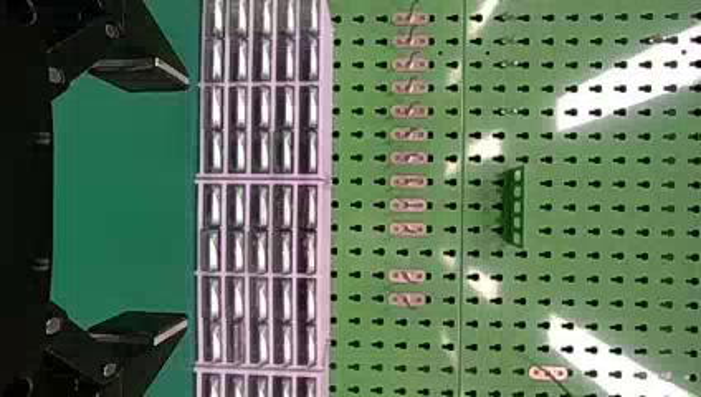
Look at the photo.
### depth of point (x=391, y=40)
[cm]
76.1

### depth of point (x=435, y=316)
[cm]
75.6

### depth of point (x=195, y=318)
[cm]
63.1

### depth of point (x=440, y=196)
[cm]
75.6

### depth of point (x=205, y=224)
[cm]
62.5

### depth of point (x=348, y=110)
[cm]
76.7

